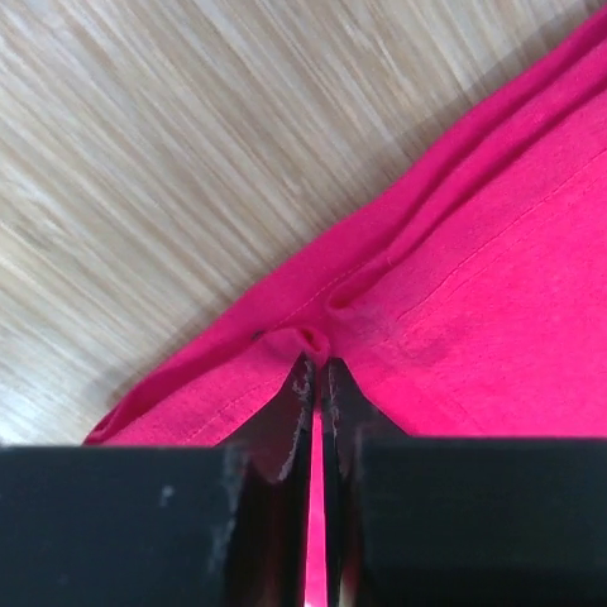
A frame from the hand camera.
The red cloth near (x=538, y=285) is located 7 cm from the end effector's fingertips.
